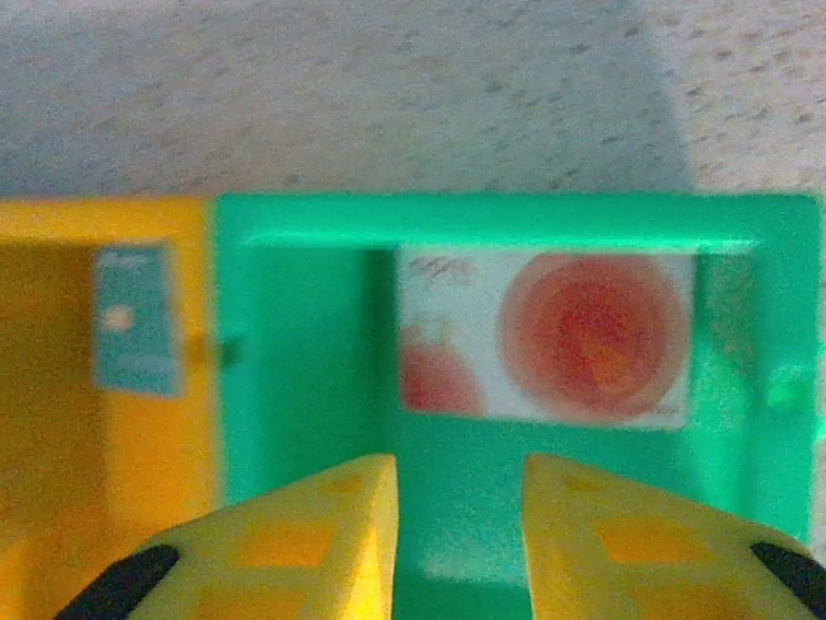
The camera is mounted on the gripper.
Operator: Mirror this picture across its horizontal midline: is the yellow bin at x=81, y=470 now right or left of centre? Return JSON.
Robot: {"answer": "left"}
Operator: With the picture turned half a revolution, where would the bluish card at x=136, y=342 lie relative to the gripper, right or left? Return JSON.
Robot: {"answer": "right"}
